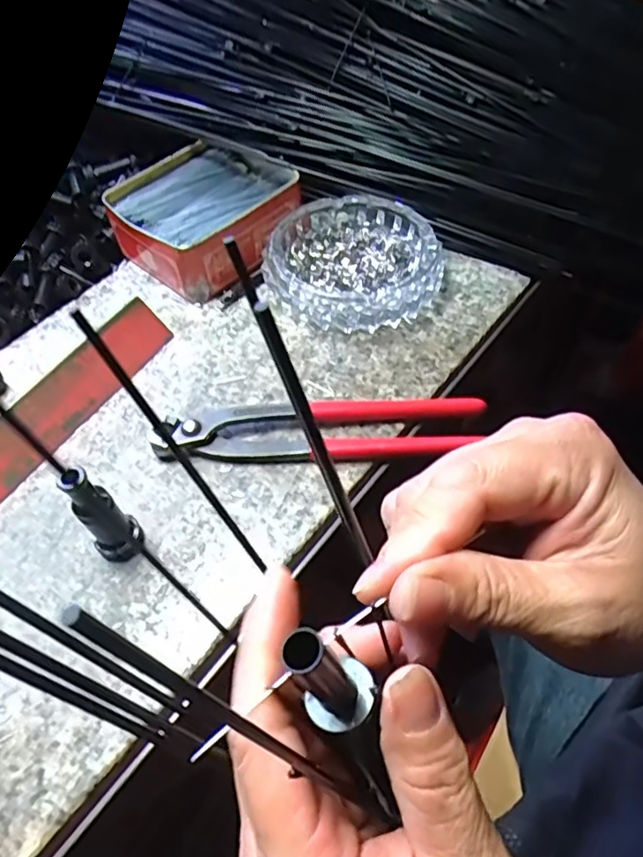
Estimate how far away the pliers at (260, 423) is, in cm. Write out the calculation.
Edge pixels: (165, 423), (482, 413)
Actual size across the line of sight: about 18.9 cm
Size in the image = sqrt((482 - 165)^2 + (423 - 413)^2) = 317 px
Focal length: about 590 px
Distance from the camera = focal length * actual size / size in the image = 590 * 18.9 / 317 = 35.2 cm
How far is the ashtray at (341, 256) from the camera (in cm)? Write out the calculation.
Edge pixels: (261, 267), (444, 267)
Actual size across the line of sight: about 13.0 cm
Size in the image = 444 - 261 = 183 px
Distance from the camera = focal length * actual size / size in the image = 590 * 13.0 / 183 = 41.9 cm
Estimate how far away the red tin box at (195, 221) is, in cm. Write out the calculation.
Edge pixels: (127, 259), (294, 169)
Actual size across the line of sight: about 14.2 cm
Size in the image = sqrt((294 - 127)^2 + (259 - 169)^2) = 190 px
Distance from the camera = focal length * actual size / size in the image = 590 * 14.2 / 190 = 44.1 cm
